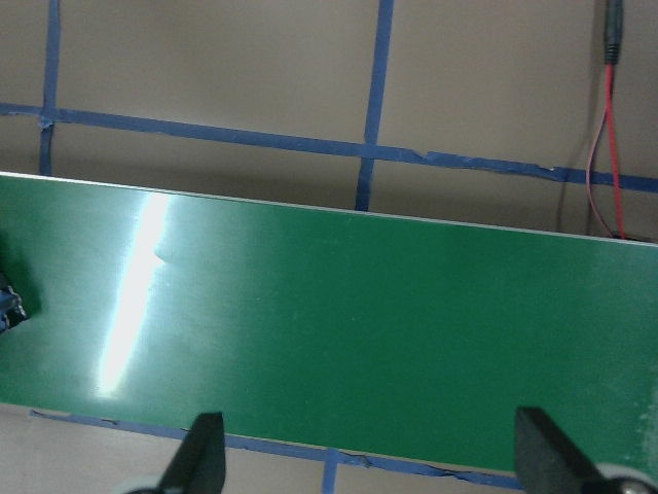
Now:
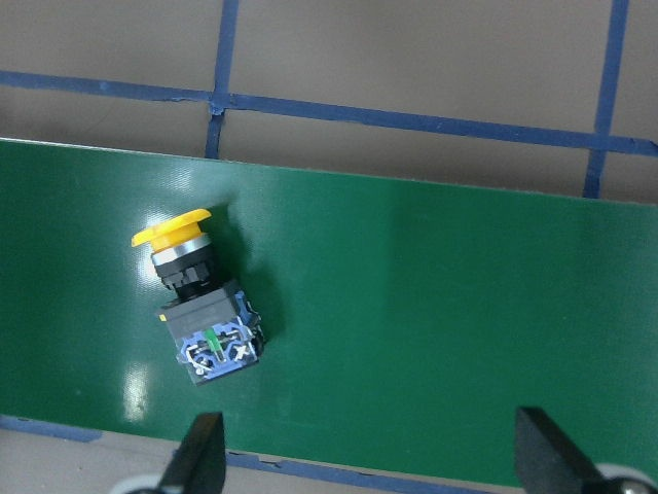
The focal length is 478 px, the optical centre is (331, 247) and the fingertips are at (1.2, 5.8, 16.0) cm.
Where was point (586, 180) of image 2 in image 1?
[359, 184]
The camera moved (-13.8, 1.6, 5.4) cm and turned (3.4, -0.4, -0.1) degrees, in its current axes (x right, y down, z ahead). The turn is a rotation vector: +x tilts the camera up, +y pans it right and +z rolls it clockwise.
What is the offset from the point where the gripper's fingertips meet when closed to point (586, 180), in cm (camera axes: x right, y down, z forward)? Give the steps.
In image 1: (359, 184)
Lens distortion: small
With the camera's turn undone = (359, 184) rotated by (-3.4, 0.4, 0.1) degrees = (362, 213)
Shift in x = 362 - 586 = -224 px
Pixels from centre = 362 - 331 = 31 px
Depth = (focal length × move right - pixels from centre × move ahead) / shift = (478 × (-13.8) - 31 × 5.4) / (-224) = (-6596.4 - 167.4) / (-224) = -6763.8 / (-224) = 30.2 cm
Right of the camera = (x - centre x) × depth / focal length = (586 - 331) × 30.2 / 478 = 16.1 cm
Down from the camera = (y - centre y) × depth / focal length = (180 - 247) × 30.2 / 478 = -4.2 cm
Offset = (right, down, depth) - fingertips = (16.1, -4.2, 30.2) - (1.2, 5.8, 16.0) = (14.9, -10.0, 14.2) cm
Would the fingertips close on that exact spot? no
